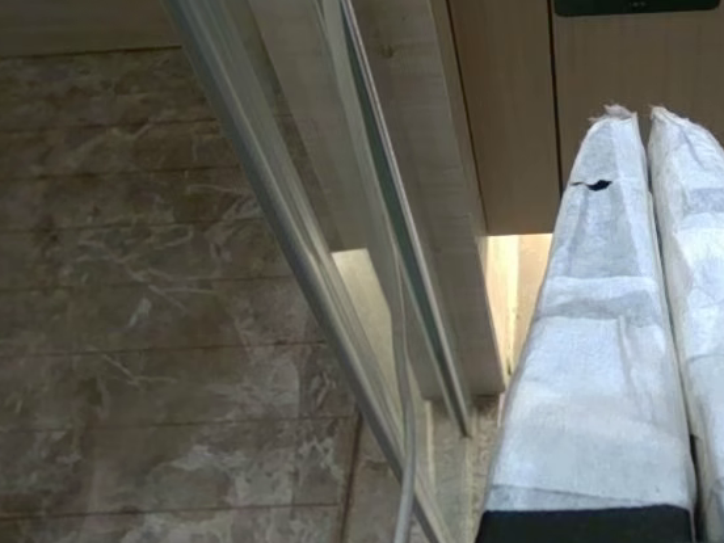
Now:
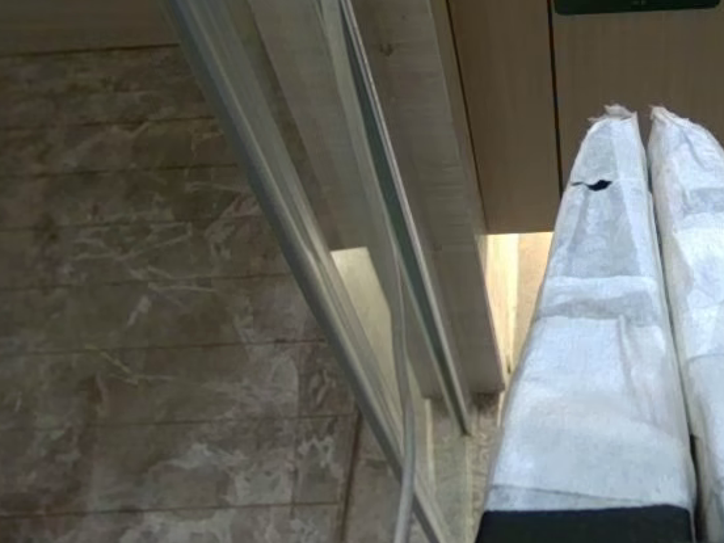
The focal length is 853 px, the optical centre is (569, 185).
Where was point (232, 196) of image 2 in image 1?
[233, 198]
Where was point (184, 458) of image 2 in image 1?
[185, 459]
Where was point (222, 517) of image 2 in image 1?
[223, 518]
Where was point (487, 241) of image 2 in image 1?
[487, 243]
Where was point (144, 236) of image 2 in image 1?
[145, 238]
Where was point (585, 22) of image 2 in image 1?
[585, 24]
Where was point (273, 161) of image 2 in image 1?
[274, 162]
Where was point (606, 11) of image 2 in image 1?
[606, 12]
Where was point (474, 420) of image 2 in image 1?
[474, 422]
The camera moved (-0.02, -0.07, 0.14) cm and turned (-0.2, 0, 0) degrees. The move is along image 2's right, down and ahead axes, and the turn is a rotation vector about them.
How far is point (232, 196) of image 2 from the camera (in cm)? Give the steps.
Match in image 1: (233, 198)
Lens distortion: small
With the camera's turn undone = (233, 198) rotated by (0.2, 0, 0) degrees = (233, 195)
Disparity in x = 233 - 232 = 1 px, too small to triangulate
Depth by eye ~ 93.9 cm
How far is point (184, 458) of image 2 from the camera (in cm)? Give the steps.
Match in image 1: (185, 459)
Lens distortion: small
With the camera's turn undone = (185, 459) rotated by (0.2, 0, 0) degrees = (185, 456)
Disparity in y = 456 - 458 = -2 px, too small to triangulate
Depth by eye ~ 74.1 cm
